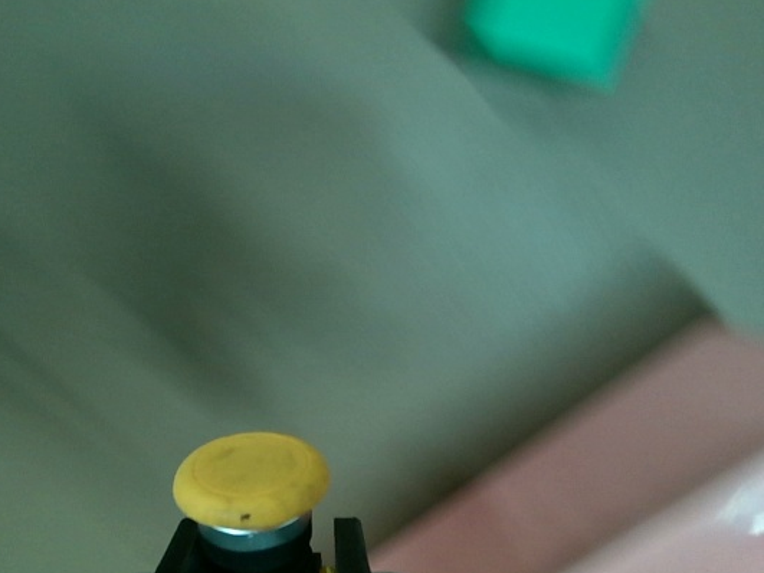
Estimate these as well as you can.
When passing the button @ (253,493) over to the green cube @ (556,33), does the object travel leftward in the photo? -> no
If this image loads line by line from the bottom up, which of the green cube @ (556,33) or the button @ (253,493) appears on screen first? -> the button
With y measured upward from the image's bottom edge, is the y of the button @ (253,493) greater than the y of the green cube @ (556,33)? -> no
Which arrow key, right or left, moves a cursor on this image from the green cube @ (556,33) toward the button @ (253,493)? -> left
